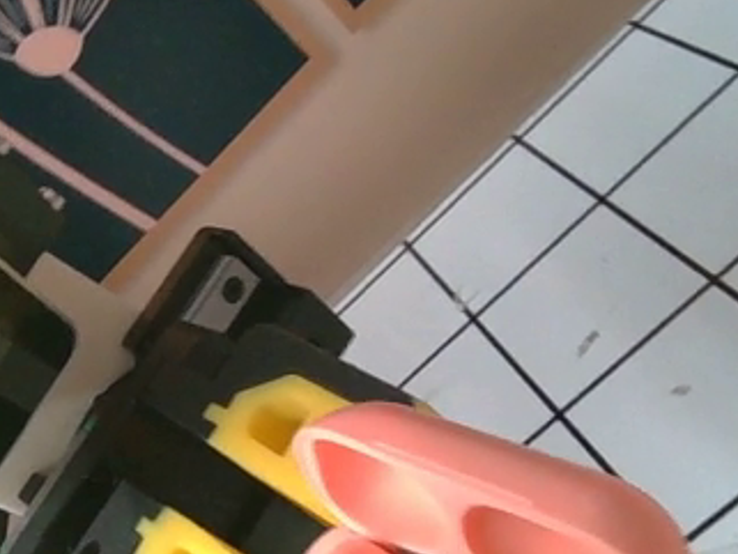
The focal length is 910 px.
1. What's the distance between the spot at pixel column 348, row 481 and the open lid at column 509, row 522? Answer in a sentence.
Measured point to point, the spot at pixel column 348, row 481 and the open lid at column 509, row 522 are 28mm apart.
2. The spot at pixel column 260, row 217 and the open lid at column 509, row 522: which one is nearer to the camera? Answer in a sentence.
In the comparison between the spot at pixel column 260, row 217 and the open lid at column 509, row 522, the closer to the camera is the open lid at column 509, row 522.
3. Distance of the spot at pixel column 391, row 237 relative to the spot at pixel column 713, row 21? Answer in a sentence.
As the crow flies, the spot at pixel column 713, row 21 to the spot at pixel column 391, row 237 is 236mm.
